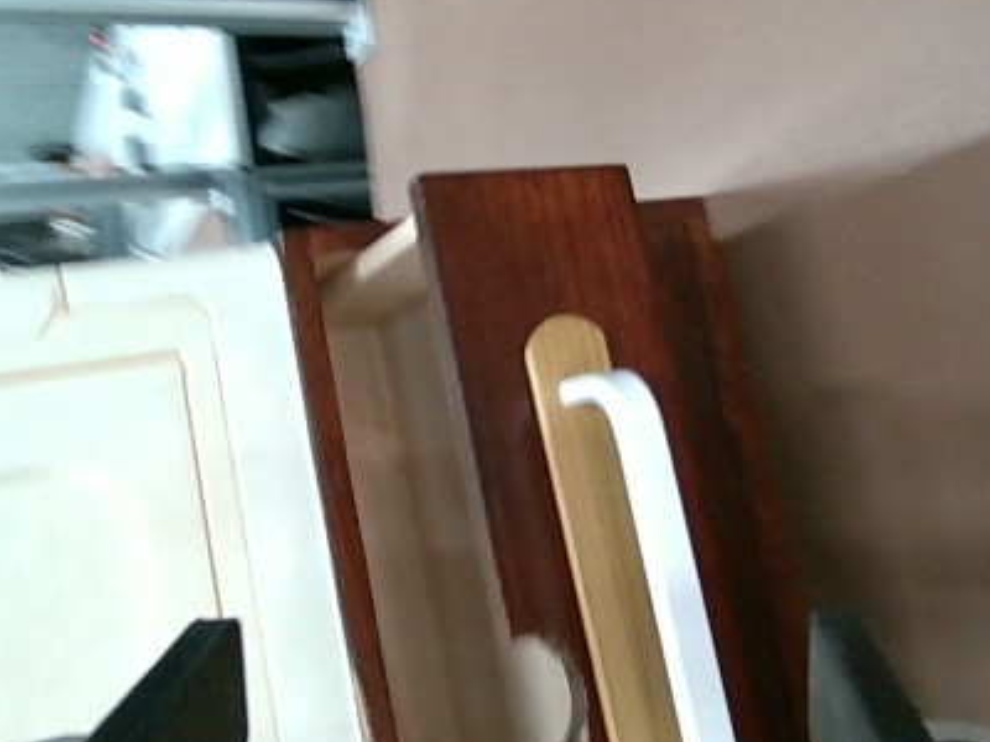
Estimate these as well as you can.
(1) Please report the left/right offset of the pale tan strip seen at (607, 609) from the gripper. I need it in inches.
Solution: 0.7 inches to the right
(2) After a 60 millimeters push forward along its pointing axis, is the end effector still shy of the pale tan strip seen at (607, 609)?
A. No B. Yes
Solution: B.
